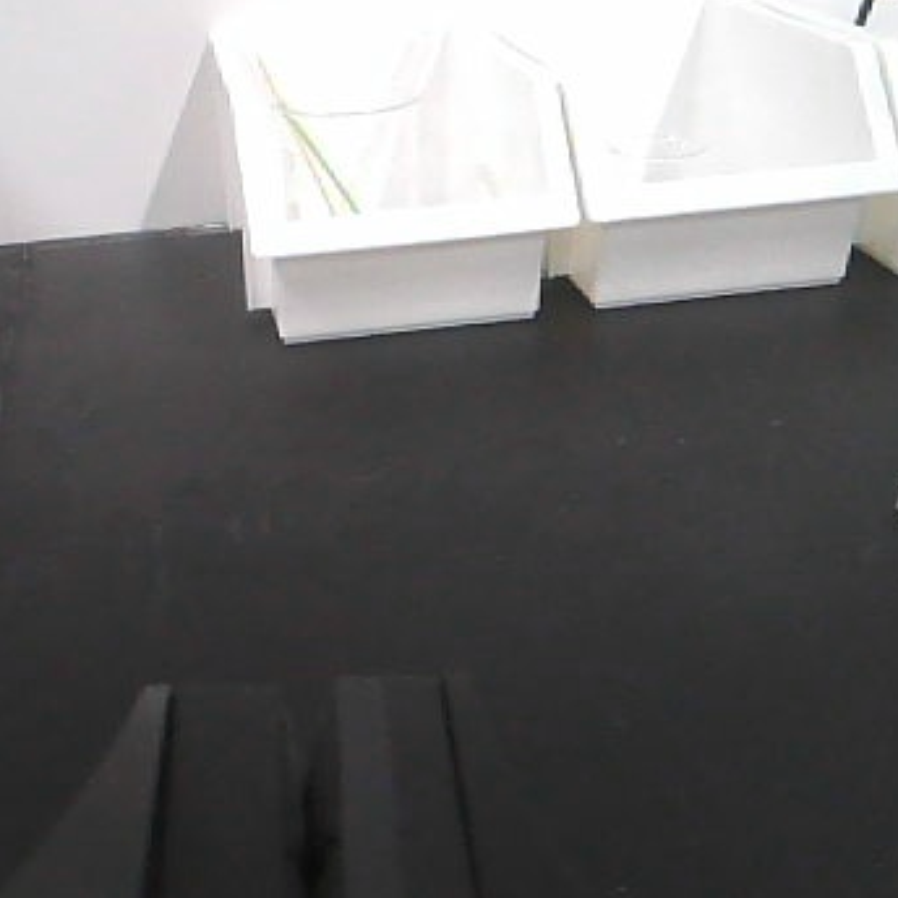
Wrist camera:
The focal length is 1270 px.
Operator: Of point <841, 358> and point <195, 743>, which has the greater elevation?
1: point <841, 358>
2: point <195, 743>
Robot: 2: point <195, 743>
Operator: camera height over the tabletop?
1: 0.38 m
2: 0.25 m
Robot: 2: 0.25 m
